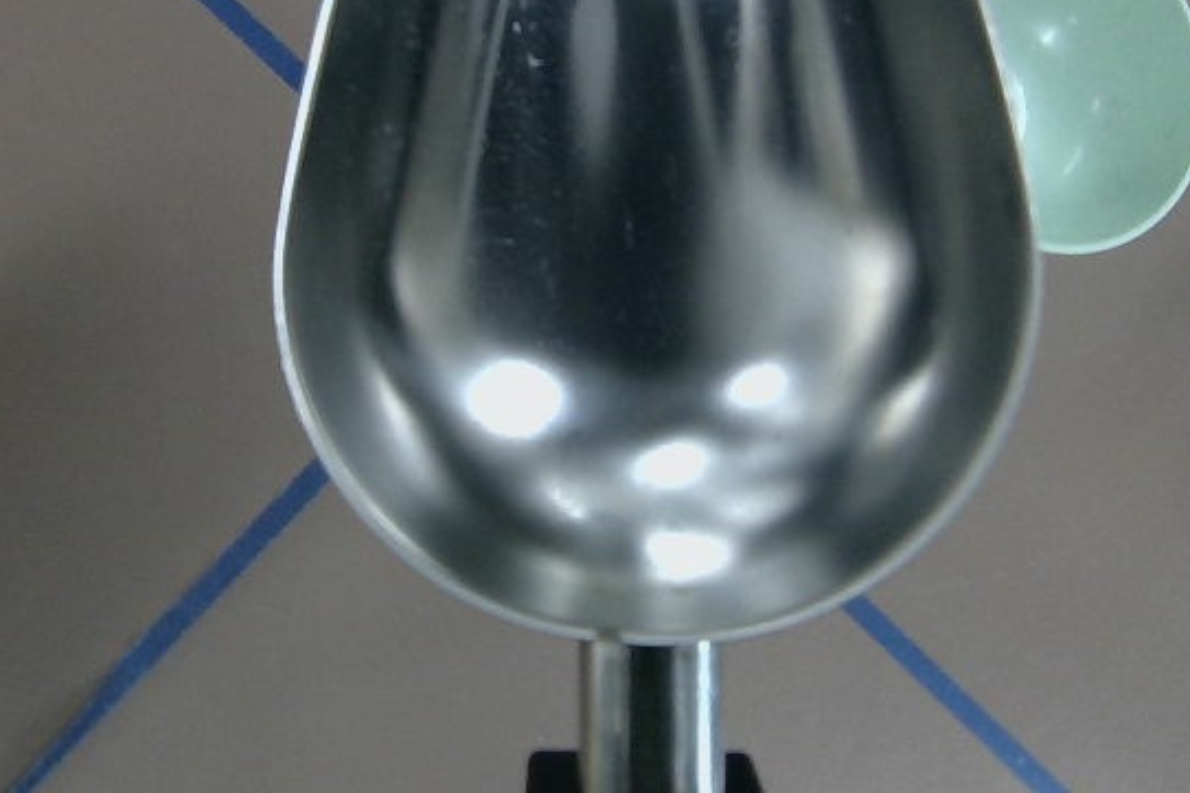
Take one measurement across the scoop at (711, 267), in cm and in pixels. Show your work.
True size ≈ 12.8 cm
Edges: (277, 267), (1035, 267)
Size in the image = 1035 - 277 = 758 px
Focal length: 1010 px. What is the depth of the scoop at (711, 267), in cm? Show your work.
Distance = focal length * true size / size in the image = 1010 * 12.8 / 758 = 17.1 cm
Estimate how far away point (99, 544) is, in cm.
34.3
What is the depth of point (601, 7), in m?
0.183
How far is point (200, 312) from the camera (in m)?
0.357
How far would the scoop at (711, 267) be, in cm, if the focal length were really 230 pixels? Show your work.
Distance = focal length * true size / size in the image = 230 * 12.8 / 758 = 3.9 cm
